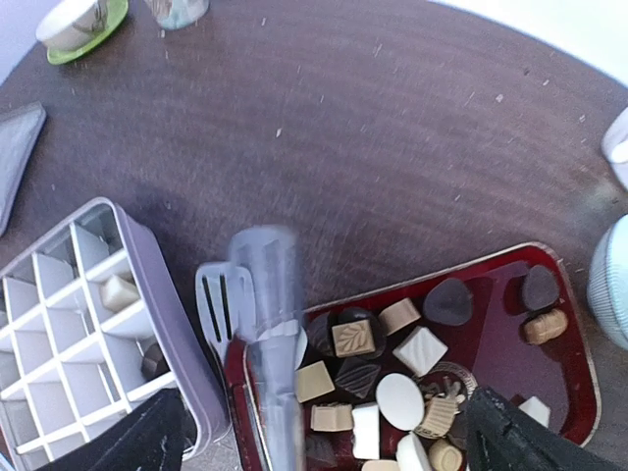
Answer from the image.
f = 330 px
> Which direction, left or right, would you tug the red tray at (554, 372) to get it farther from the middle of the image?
Right
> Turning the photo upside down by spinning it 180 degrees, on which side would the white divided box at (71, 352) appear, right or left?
Right
